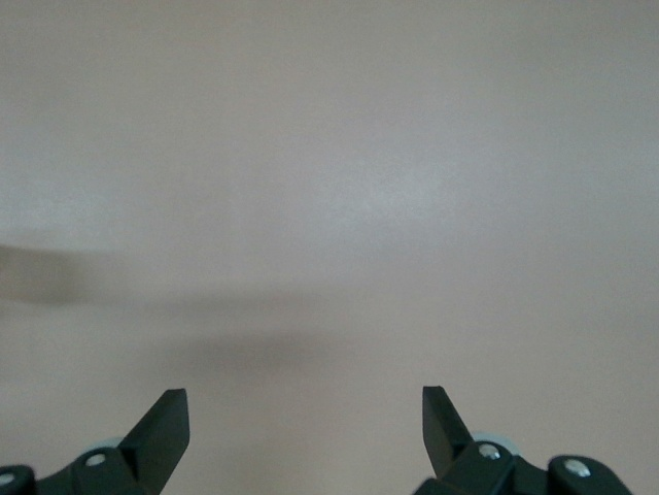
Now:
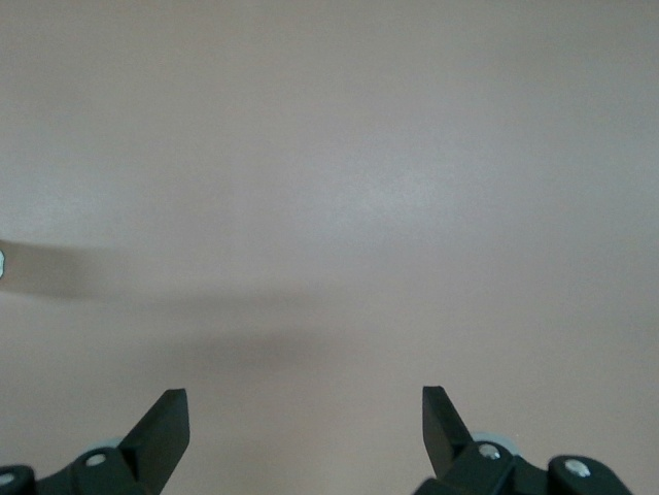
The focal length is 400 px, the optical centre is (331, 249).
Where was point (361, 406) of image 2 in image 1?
[363, 410]
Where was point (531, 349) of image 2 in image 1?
[536, 349]
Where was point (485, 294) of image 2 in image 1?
[488, 294]
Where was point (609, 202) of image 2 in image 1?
[613, 200]
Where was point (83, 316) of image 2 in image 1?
[80, 320]
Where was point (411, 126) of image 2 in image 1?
[411, 124]
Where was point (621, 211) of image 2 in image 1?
[626, 209]
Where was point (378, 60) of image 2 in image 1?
[377, 56]
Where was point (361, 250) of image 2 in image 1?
[362, 250]
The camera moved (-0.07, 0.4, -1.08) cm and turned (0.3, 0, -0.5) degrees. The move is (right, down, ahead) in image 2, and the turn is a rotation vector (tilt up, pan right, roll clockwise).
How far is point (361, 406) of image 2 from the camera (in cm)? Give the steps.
Same point in image 1: (363, 410)
Lens distortion: small
Corrected for the turn = (363, 410) rotated by (-0.3, 0, 0.5) degrees = (362, 413)
Parallax in y = 413 - 406 = 7 px, too small to triangulate
Depth by eye ≈ 60.4 cm
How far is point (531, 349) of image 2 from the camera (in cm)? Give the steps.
Same point in image 1: (536, 349)
Lens distortion: small
Corrected for the turn = (536, 349) rotated by (-0.3, 0, 0.5) degrees = (535, 353)
Parallax in x = 535 - 531 = 4 px, too small to triangulate
Depth by eye ≈ 60.4 cm
